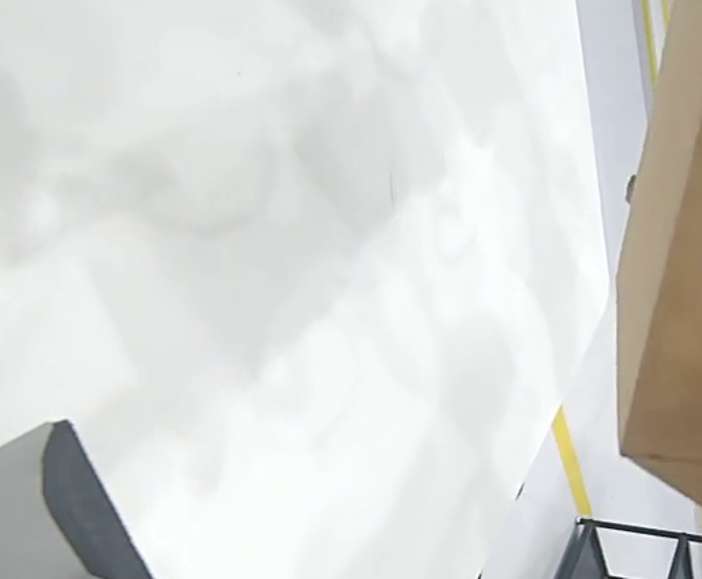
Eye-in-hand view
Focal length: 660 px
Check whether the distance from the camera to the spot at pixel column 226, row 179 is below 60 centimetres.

yes

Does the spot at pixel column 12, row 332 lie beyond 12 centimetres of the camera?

yes

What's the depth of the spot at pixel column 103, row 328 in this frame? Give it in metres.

0.252 metres from the camera.

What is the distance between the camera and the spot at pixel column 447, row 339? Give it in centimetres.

That's 45.1 centimetres.

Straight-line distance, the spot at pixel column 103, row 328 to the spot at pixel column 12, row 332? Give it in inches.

About 1.2 inches.

